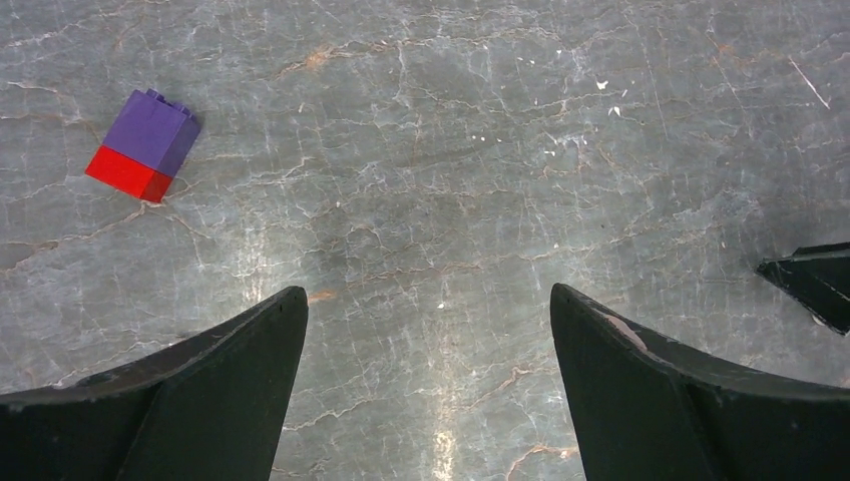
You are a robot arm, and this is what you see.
### Width of the red block at column 113, row 167 please. Measure in meters.
0.019 metres

### How big is the purple-and-red block at column 154, row 130 along its longest side (meters)?
0.058 metres

